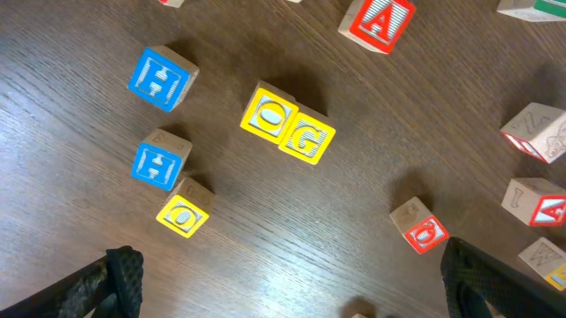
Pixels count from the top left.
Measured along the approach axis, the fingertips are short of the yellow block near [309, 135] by 11.7 centimetres.
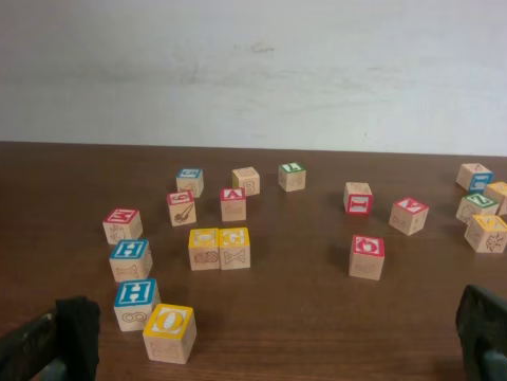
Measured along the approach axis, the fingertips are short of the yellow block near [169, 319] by 12.1 centimetres.
